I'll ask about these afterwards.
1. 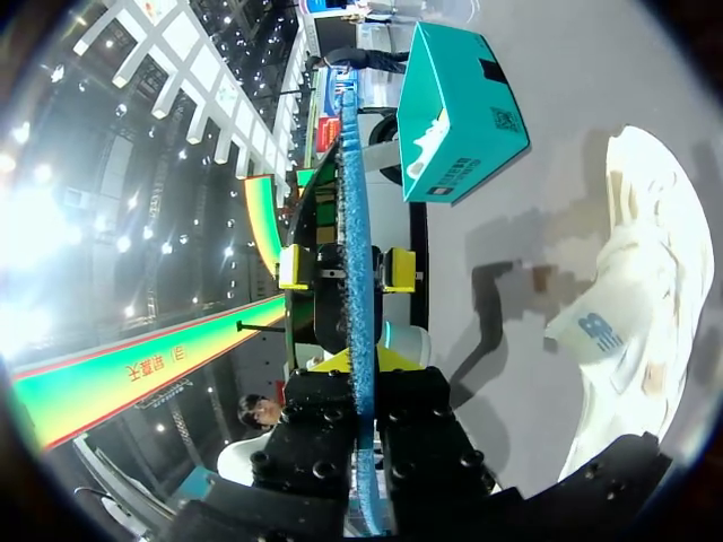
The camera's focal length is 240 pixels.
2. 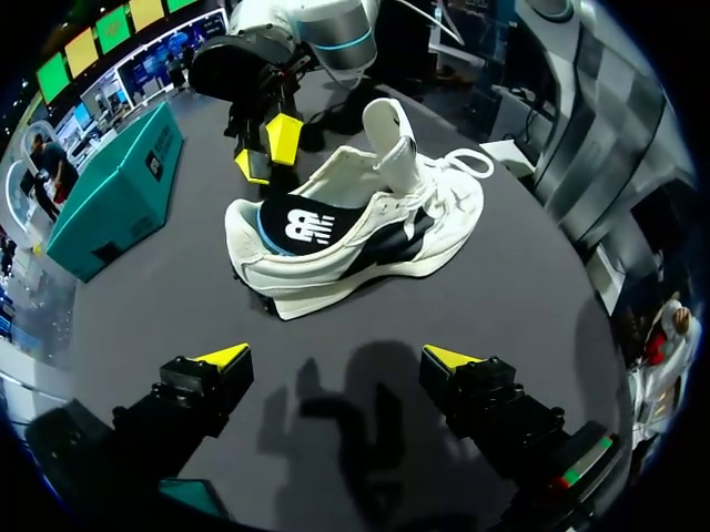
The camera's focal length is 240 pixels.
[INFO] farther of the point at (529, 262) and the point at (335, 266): The point at (529, 262).
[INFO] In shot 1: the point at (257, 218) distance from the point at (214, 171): 6 ft.
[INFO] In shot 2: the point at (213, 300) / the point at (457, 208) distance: 1 ft.
